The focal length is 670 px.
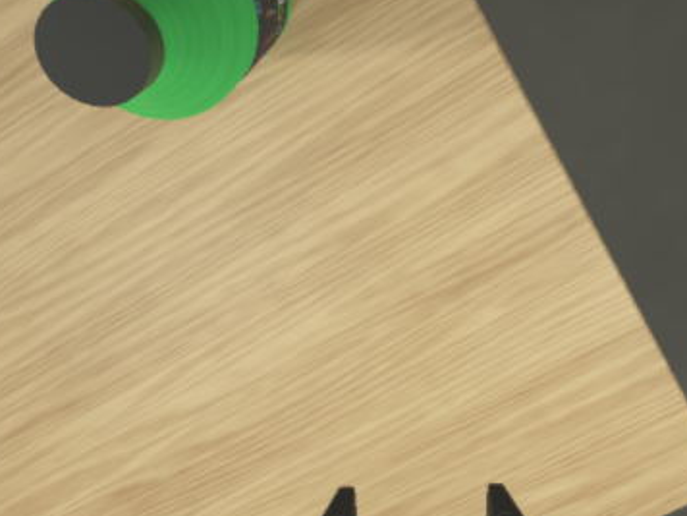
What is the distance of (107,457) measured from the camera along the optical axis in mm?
482

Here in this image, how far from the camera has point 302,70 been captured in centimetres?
35.8

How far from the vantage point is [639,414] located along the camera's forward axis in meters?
0.448

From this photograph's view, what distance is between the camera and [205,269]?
413mm

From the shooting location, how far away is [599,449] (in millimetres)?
463

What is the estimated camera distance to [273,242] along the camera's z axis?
40.3cm

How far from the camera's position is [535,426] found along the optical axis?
45.6 cm

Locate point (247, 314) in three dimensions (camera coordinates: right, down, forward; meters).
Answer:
(-0.057, 0.034, 0.426)

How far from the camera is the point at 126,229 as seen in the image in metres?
0.404

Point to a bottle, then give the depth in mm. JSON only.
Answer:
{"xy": [172, 18], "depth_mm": 209}
